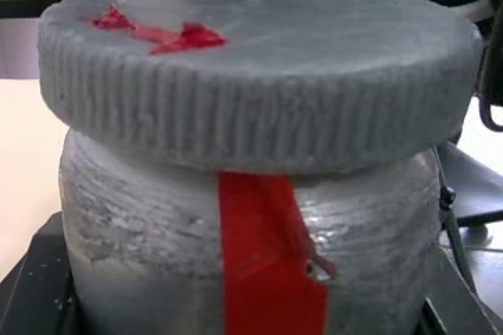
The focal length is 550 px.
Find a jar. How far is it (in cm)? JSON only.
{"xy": [152, 321], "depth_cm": 6.0}
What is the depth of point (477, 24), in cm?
27.9
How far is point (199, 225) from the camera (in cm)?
5.6
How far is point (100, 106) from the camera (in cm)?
5.6
